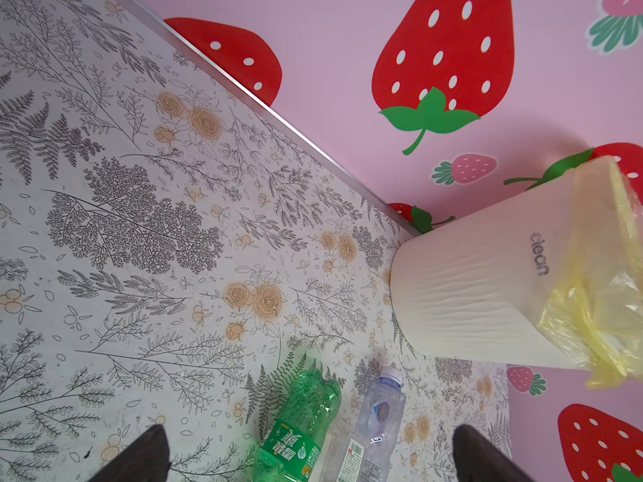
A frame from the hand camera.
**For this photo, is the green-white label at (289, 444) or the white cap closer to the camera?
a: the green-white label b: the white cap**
a

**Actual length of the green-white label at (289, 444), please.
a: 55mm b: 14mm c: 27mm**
a

